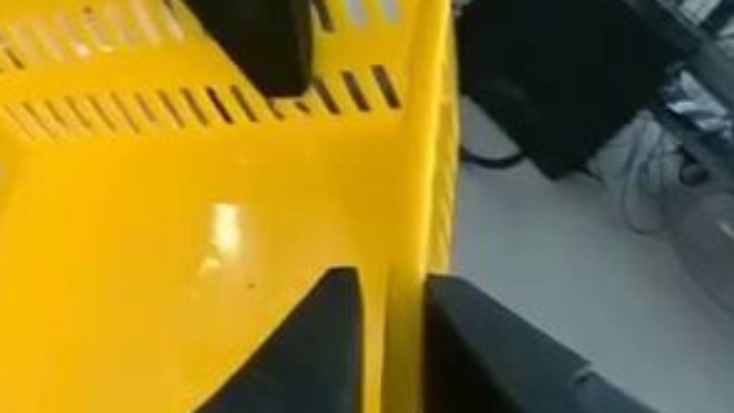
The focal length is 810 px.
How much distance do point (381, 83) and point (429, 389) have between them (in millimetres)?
97

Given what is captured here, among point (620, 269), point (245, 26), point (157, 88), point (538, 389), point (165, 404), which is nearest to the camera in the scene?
point (538, 389)

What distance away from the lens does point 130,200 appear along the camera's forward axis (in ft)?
0.706

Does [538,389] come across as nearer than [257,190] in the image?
Yes

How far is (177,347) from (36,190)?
0.262ft

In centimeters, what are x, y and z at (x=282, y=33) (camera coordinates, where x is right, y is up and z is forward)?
(-1.7, 3.4, 15.6)

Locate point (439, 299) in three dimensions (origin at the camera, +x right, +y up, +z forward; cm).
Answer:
(0.8, -1.1, 9.5)

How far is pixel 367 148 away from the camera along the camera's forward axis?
0.619 feet

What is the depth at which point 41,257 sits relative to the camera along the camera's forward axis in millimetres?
221

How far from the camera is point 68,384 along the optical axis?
19.5cm

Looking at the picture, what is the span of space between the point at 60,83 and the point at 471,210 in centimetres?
196.9

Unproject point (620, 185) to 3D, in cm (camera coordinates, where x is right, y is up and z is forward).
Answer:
(83.1, 7.2, 270.4)

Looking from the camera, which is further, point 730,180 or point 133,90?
point 730,180

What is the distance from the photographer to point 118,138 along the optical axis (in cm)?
22.3

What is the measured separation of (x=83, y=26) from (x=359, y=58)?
0.076 m

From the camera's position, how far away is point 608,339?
2090mm

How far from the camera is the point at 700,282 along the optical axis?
2.540 metres

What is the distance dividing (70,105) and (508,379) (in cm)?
18.1

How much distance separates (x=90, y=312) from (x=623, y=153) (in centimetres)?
286.2

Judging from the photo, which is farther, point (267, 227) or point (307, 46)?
point (267, 227)

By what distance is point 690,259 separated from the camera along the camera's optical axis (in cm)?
261.4

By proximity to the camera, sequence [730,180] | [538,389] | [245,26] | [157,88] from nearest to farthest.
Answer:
[538,389], [245,26], [157,88], [730,180]

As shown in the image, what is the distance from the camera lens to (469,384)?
8.3 centimetres
